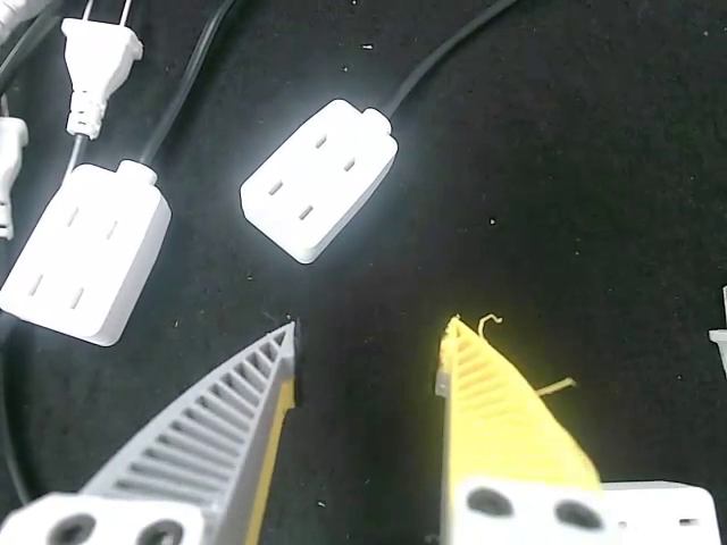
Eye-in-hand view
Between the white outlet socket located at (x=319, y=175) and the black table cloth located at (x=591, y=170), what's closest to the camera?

white outlet socket

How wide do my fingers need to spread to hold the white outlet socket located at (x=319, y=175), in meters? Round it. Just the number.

0.03

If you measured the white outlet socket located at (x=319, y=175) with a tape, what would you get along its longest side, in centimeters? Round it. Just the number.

6

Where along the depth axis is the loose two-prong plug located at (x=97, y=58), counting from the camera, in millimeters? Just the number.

175

